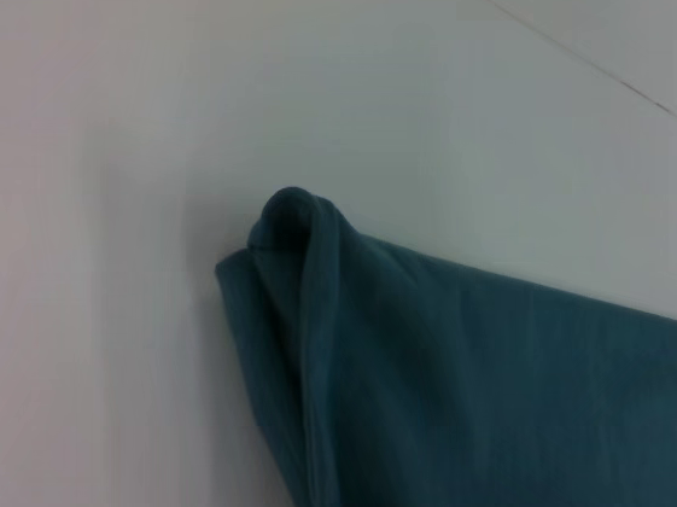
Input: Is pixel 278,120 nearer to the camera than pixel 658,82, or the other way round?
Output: Pixel 278,120.
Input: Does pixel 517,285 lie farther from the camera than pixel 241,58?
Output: Yes.
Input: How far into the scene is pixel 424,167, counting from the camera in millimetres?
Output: 307 millimetres.
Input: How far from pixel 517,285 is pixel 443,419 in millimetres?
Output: 80 millimetres.
